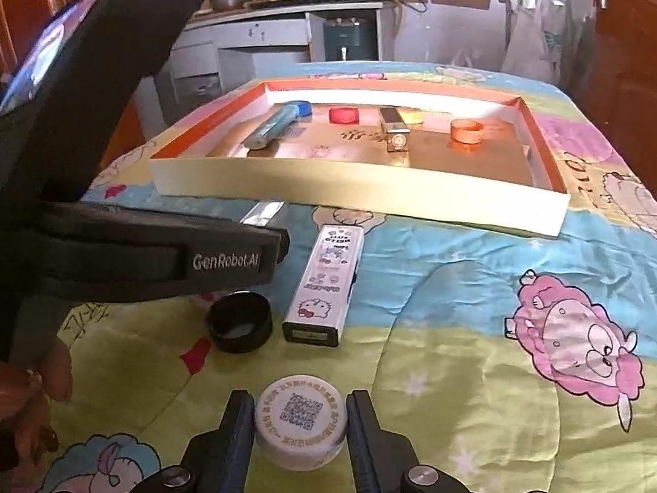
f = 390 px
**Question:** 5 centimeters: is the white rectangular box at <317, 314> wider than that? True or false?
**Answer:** False

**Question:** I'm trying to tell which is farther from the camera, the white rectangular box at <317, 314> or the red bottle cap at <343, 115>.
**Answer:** The red bottle cap

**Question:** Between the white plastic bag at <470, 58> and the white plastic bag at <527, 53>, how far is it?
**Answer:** 23.3 centimeters

